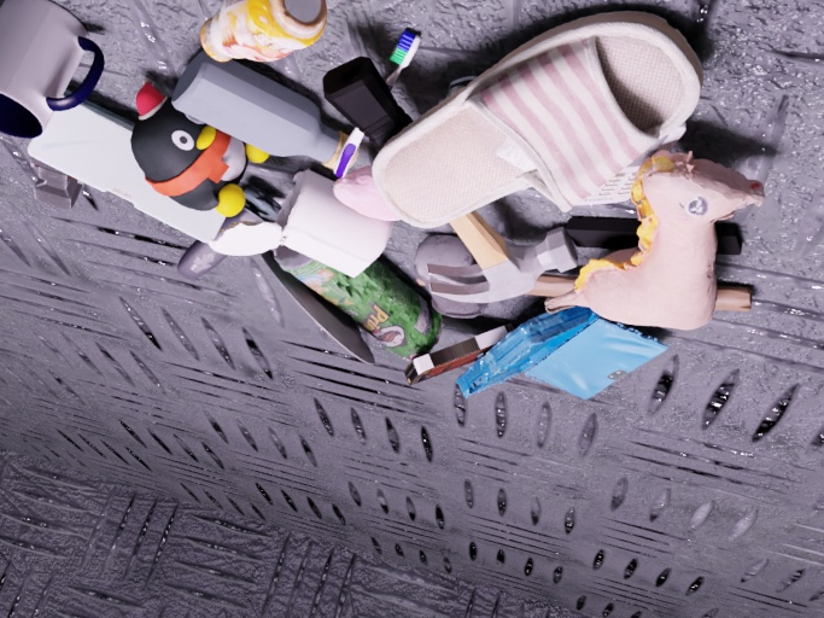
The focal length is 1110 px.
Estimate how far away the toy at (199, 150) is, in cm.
100.0
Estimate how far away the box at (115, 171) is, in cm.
109.9
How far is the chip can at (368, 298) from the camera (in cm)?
119.9
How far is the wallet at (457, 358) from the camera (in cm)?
126.0
